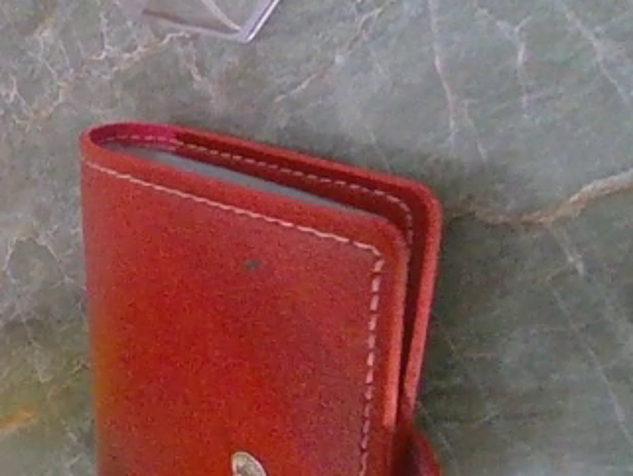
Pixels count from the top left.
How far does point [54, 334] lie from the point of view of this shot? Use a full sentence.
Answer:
The z-distance from the camera to point [54, 334] is 19.5 cm.
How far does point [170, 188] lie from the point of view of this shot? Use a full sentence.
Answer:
The z-distance from the camera to point [170, 188] is 12.5 cm.
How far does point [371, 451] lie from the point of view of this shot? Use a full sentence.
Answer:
The z-distance from the camera to point [371, 451] is 11.7 cm.
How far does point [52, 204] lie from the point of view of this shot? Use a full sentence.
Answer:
The z-distance from the camera to point [52, 204] is 18.4 cm.
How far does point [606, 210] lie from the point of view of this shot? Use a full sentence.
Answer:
The z-distance from the camera to point [606, 210] is 11.2 cm.
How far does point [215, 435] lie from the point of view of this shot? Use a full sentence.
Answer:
The z-distance from the camera to point [215, 435] is 13.4 cm.
